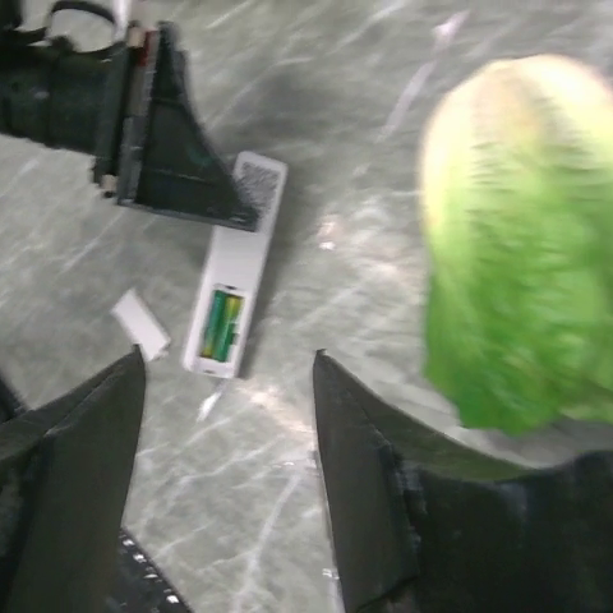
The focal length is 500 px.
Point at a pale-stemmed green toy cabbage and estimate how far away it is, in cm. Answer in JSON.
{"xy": [531, 165], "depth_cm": 20.2}
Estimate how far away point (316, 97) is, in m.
0.36
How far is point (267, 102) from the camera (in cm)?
38.2
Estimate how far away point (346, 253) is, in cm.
33.1
